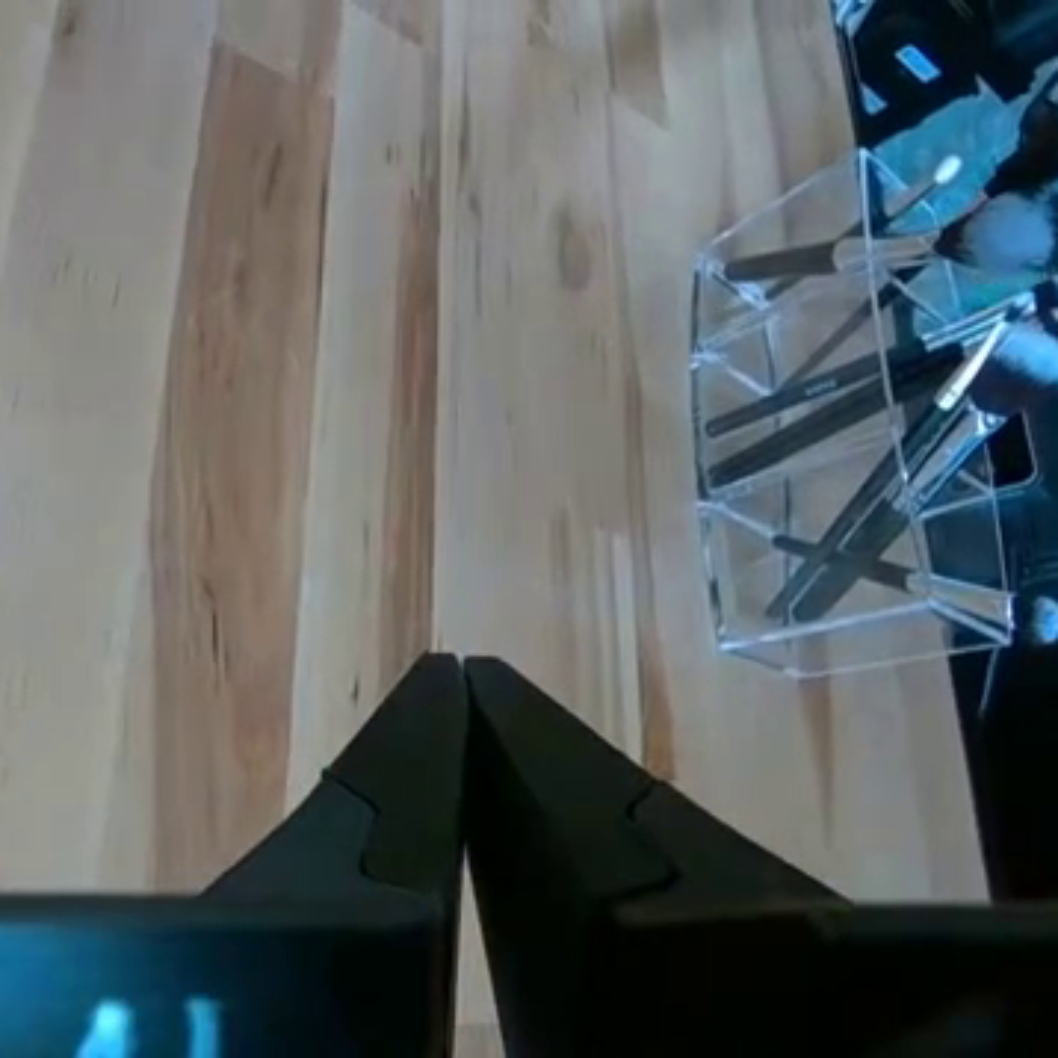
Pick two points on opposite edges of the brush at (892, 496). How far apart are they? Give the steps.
Actual size ≈ 13.9 cm
Endpoints: (773, 616), (1051, 338)
Apparent size = √((1051 − 773)² + (616 − 338)²) = 393 px
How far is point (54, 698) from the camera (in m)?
0.210
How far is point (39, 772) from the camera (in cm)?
20.4
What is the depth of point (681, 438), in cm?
37.7
